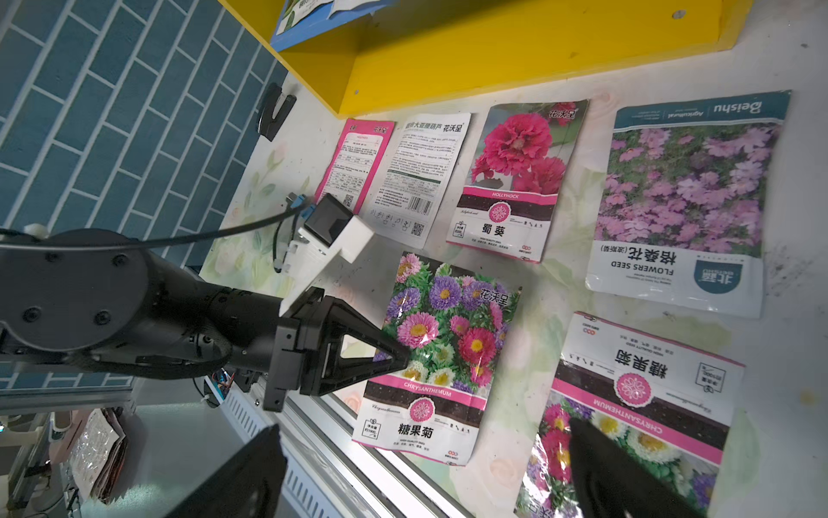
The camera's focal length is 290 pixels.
| distance from fingertips to the seed bag at (450, 314) | 6.1 inches |
